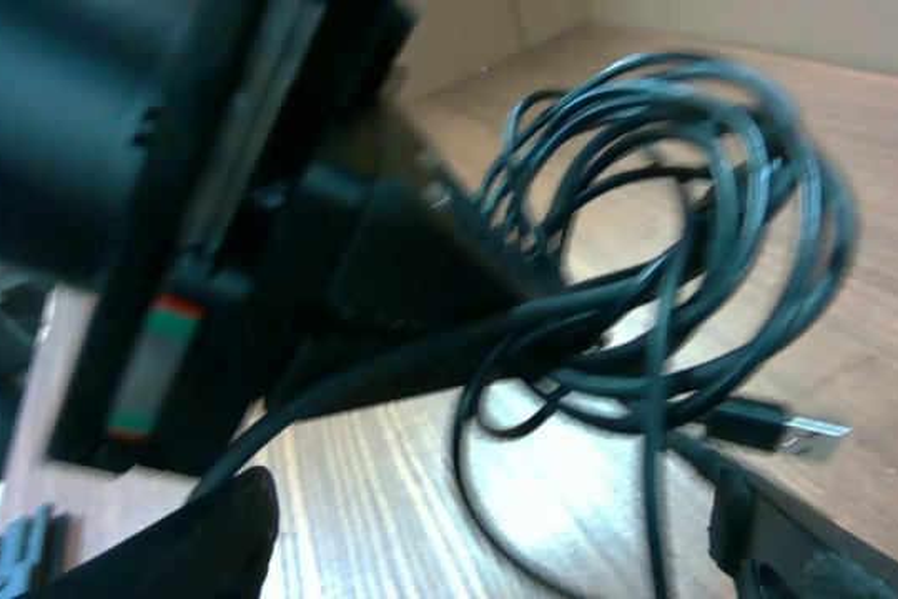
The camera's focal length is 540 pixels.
| the plug at (752, 423) left/right from fingers (cm; use signs: + is right) | 5.4 |
| end effector to the plug at (752, 423) axial (cm) | 2.2 |
